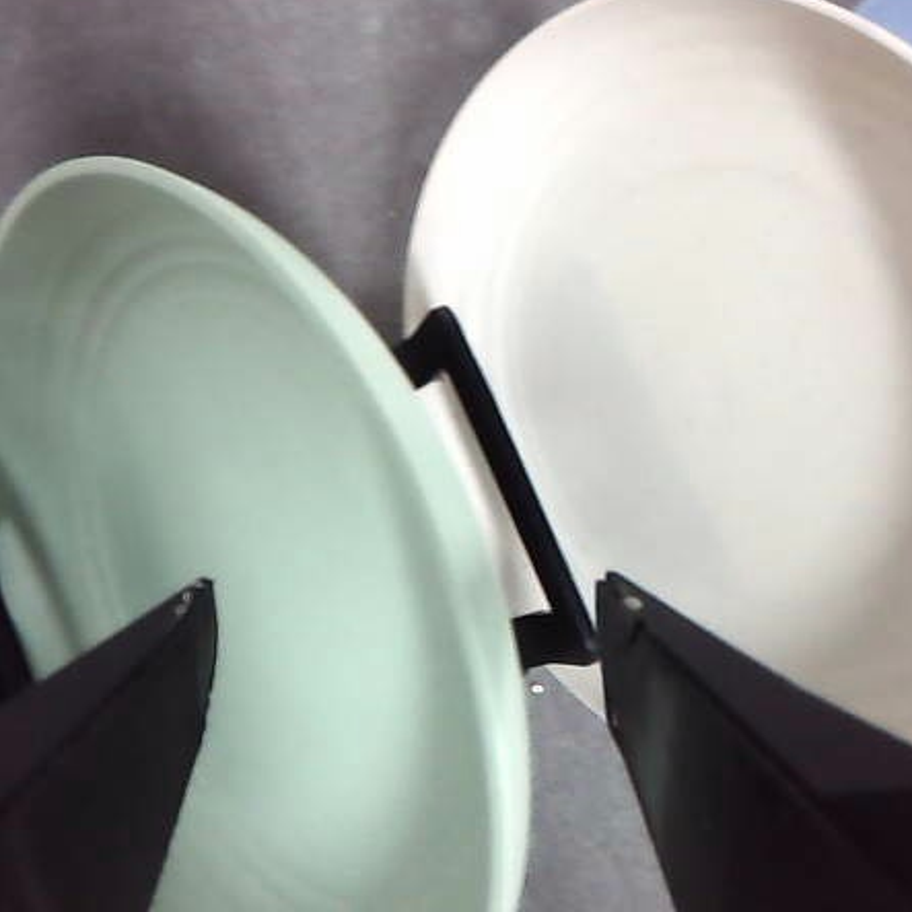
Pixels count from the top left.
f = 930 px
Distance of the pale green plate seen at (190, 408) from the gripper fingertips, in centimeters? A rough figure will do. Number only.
11
